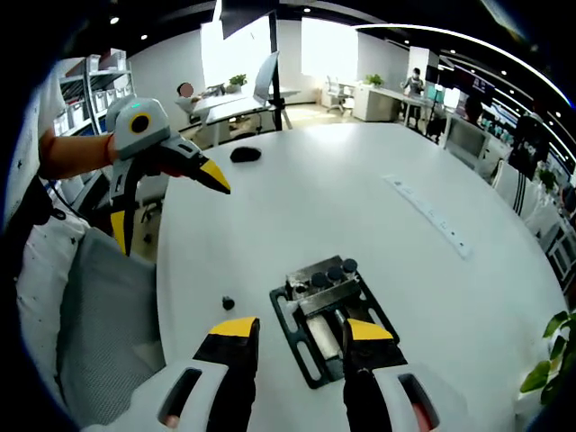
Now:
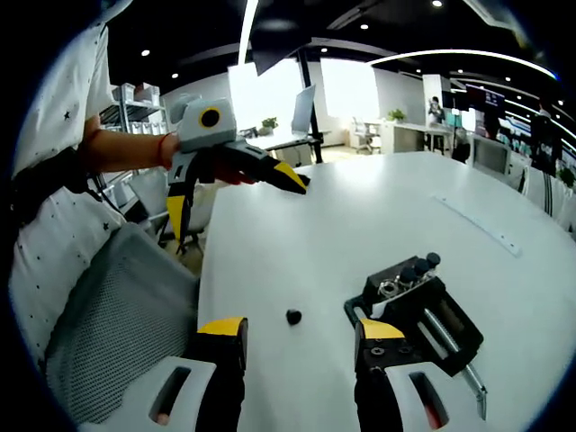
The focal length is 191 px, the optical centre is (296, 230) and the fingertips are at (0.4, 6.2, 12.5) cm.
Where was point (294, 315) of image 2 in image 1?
[228, 302]
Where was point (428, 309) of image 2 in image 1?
[339, 310]
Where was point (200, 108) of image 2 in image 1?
[129, 115]
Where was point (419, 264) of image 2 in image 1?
[333, 271]
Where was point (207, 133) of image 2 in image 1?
[139, 138]
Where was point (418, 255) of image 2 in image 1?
[340, 254]
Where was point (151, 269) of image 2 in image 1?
[116, 266]
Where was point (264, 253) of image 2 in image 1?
[208, 240]
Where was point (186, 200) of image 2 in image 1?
[127, 212]
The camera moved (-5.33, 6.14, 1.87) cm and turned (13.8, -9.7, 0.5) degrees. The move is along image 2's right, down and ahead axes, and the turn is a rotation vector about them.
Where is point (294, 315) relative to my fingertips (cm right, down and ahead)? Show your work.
Match in image 1: (228, 302)
Lens distortion: too large to triangulate
Depth by eye ~ 20.8 cm
Right of the camera ~ -0.3 cm
Down from the camera ~ 9.9 cm
Offset = (right, down, depth) - fingertips = (-0.3, 9.9, 20.8) - (0.4, 6.2, 12.5) = (-0.7, 3.7, 8.3) cm
Is that point where the fingertips would close? no
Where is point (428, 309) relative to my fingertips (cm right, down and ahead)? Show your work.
Match in image 1: (339, 310)
Lens distortion: too large to triangulate
Depth by eye ~ 15.4 cm
Right of the camera ~ 13.9 cm
Down from the camera ~ 8.3 cm
Offset = (right, down, depth) - fingertips = (13.9, 8.3, 15.4) - (0.4, 6.2, 12.5) = (13.5, 2.1, 2.9) cm
Is that point where the fingertips would close? no
